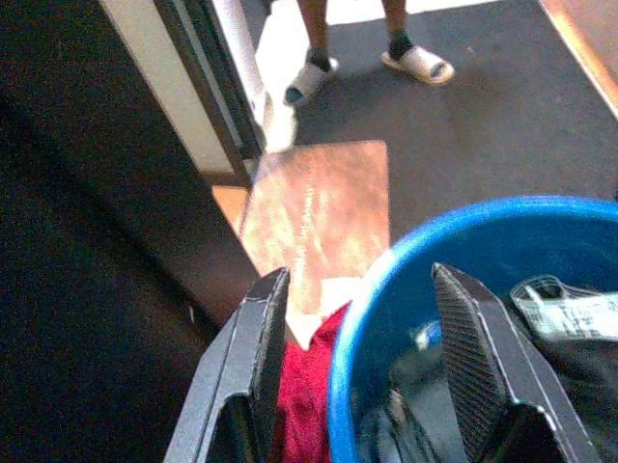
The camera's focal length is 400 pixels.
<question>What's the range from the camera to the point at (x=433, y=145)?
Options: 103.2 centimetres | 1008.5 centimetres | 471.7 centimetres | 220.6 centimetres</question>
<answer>103.2 centimetres</answer>
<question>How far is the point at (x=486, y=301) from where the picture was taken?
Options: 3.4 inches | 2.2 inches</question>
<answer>3.4 inches</answer>
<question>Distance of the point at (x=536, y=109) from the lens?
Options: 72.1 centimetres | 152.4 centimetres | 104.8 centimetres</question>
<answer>104.8 centimetres</answer>
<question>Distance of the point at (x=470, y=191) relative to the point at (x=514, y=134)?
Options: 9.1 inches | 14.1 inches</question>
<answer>9.1 inches</answer>
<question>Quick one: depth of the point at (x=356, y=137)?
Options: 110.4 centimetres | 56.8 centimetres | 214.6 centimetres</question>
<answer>110.4 centimetres</answer>
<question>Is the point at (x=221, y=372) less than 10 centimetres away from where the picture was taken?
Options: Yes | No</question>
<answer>Yes</answer>
